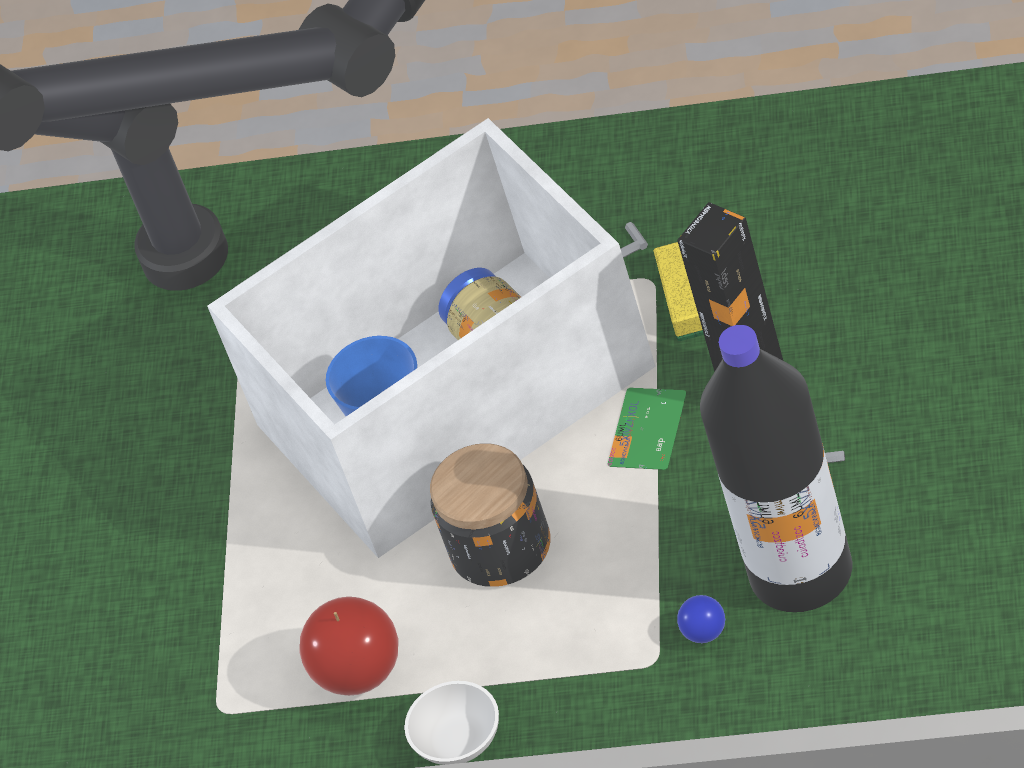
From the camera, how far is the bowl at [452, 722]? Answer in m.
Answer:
~3.62 m
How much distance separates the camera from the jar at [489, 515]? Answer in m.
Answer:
~3.63 m
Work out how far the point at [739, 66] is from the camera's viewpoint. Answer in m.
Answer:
~5.30 m
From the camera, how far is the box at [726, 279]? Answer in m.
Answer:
~3.62 m
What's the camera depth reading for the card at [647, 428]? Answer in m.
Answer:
~3.78 m
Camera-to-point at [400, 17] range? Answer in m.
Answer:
~3.97 m
